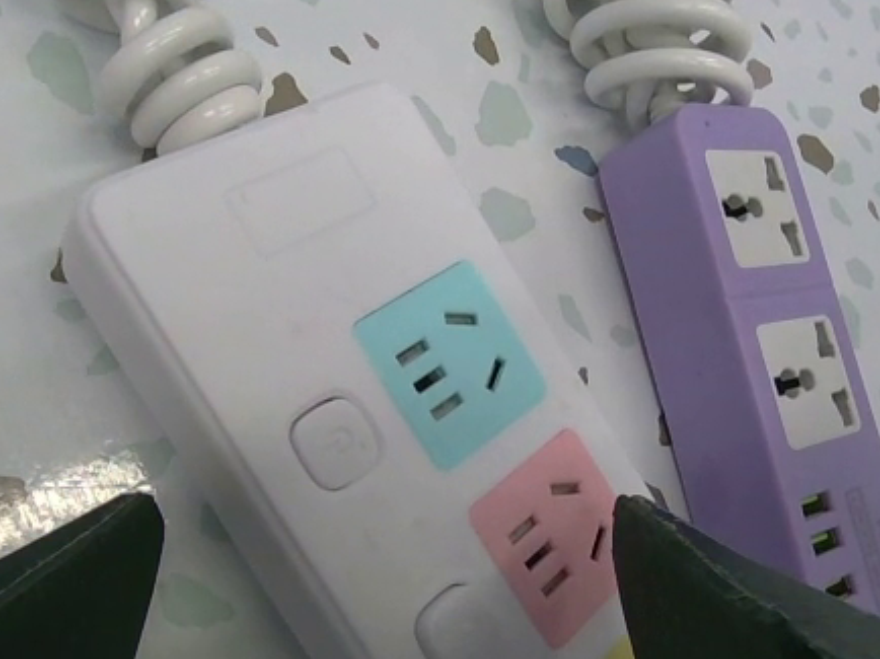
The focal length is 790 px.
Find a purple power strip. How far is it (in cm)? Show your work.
Pixel: (808, 507)
Endpoints: (665, 411), (851, 356)
Size in pixels = √((851 − 665)² + (411 − 356)²) = 194 px
Actual size ≈ 5.5 cm
Distance from the camera = focal length × actual size ÷ size in pixels = 790 × 5.5 ÷ 194 = 22.4 cm
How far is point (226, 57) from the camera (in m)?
0.160
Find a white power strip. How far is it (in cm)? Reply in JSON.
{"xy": [295, 282], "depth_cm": 14.3}
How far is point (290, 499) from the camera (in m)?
0.134
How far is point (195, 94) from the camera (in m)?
0.157
